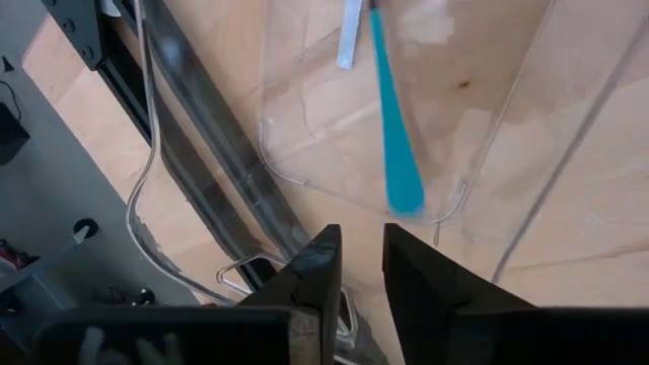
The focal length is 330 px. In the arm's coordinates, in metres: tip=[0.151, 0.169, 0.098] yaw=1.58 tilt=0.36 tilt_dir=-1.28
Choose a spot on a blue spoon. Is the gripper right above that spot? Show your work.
Blue spoon: at (402, 172)
Spot straight below the gripper: (405, 142)
Offset right in the image ≈ 0.000 m
Offset up in the image ≈ -0.021 m
Image right, in the arm's axes = (cos(yaw), sin(yaw)) = (cos(1.58), sin(1.58)) = (-0.009, 1.000)
Image up, in the arm's axes = (-sin(yaw), cos(yaw)) = (-1.000, -0.009)
Move = offset right · image right + offset up · image up = 0.000 · (-0.009, 1.000) + (-0.021) · (-1.000, -0.009) = (0.021, 0.000) m
New position = tip + move = (0.151, 0.169) + (0.021, 0.000) = (0.172, 0.169) m
Length of the move = √(0.021² + 0.000²) = 0.021 m
Lined up (within 0.02 m)? 0.021 ≥ 0.02, so no
